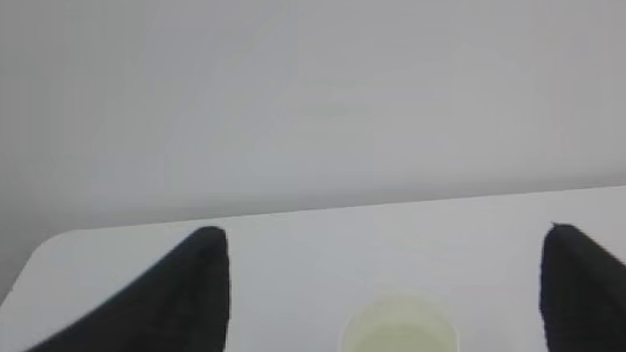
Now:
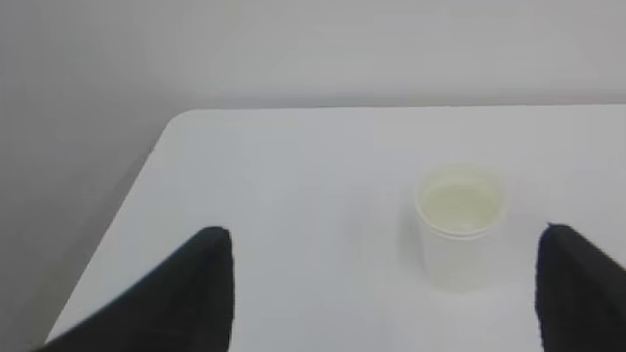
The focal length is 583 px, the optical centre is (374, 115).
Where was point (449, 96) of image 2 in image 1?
[384, 203]
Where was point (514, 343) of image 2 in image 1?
out of view
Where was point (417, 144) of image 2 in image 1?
[348, 268]
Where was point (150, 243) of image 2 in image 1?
out of view
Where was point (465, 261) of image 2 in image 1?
out of view
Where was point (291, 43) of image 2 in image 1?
[193, 153]
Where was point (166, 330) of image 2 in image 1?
on the gripper
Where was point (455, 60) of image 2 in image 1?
[387, 161]
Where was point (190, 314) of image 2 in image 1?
on the gripper
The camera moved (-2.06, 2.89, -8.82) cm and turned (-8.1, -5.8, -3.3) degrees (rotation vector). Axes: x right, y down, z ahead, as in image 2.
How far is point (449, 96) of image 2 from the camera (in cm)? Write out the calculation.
Match in image 1: (384, 203)
Lens distortion: small
Corrected for the turn = (384, 203) rotated by (8.1, 5.8, 3.3) degrees = (440, 122)
Shift in y = 122 - 96 = 26 px
Pixels from centre = 122 - 115 = 7 px
Depth = (focal length * move down - pixels from centre * move ahead) / shift = (583 * 2.89 - 7 * (-8.82)) / 26 = (1684.87 - (-61.74)) / 26 = 1746.61 / 26 = 67.2 cm
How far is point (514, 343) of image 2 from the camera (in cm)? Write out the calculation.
Match in image 1: out of view, so can't triangulate
Estimated depth: about 42.6 cm
